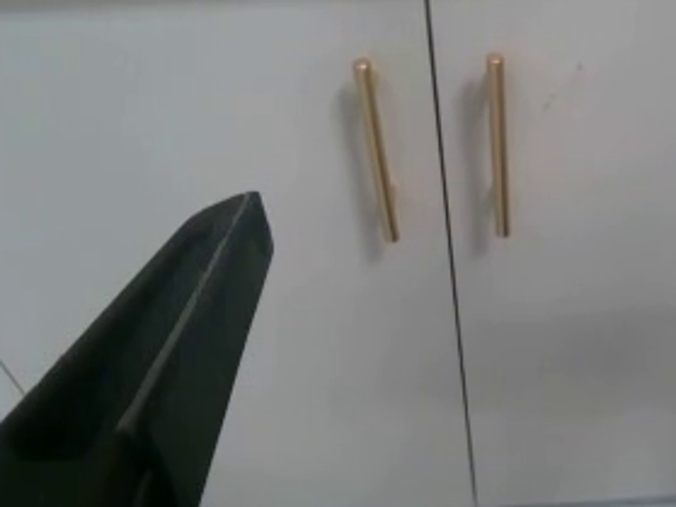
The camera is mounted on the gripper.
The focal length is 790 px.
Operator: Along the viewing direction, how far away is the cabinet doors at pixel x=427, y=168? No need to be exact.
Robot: Roughly 54 cm.
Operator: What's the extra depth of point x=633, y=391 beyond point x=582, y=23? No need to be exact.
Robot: Roughly 26 cm.
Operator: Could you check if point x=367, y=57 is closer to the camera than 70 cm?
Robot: Yes.
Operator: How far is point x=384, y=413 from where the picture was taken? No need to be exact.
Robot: Roughly 75 cm.
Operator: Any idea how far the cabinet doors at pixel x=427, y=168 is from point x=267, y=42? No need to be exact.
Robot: Roughly 13 cm.
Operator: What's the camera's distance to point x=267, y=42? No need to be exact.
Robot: Roughly 48 cm.
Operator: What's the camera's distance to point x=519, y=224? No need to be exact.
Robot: Roughly 57 cm.
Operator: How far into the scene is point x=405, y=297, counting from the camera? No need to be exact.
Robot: Roughly 63 cm.
